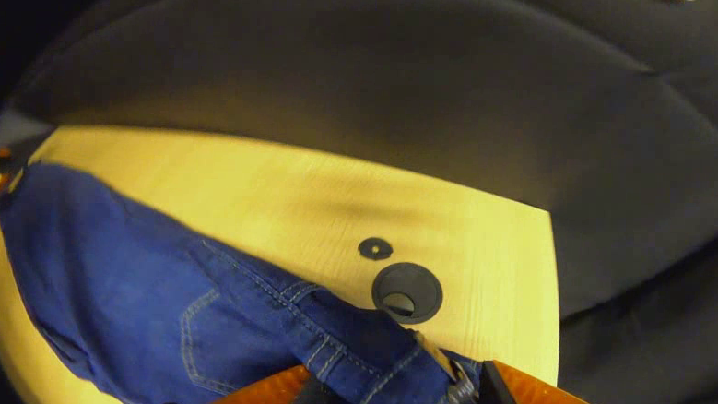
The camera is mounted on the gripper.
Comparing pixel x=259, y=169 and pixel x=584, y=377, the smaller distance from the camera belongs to pixel x=259, y=169.
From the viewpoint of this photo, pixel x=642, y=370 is 273 millimetres away.
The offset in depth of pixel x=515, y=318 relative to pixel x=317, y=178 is -102 millimetres.
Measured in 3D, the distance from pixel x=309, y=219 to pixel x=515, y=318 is 229 millimetres.
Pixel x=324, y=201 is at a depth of 308 millimetres.
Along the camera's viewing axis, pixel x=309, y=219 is 296 millimetres out.
